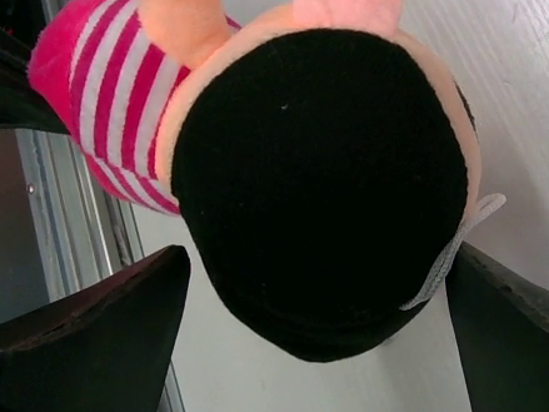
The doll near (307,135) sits 4.9 cm from the gripper's fingertips.
